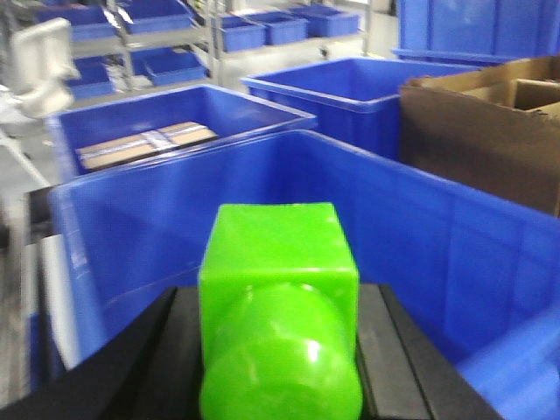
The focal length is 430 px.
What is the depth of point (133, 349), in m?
0.08
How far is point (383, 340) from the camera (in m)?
0.09
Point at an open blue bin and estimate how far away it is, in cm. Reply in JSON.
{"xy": [456, 254], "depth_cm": 40.1}
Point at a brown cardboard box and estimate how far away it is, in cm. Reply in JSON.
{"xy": [491, 130], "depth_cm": 53.5}
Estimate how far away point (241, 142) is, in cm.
57.1
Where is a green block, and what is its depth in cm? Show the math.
Location: (277, 254)
Endpoints: (200, 312), (357, 311)
Size in pixels = √((357 - 200)² + (312 - 311)²) = 157 px
Actual size ≈ 3.1 cm
Depth = focal length · actual size / size in pixels = 430 · 3.1 / 157 = 8.5 cm
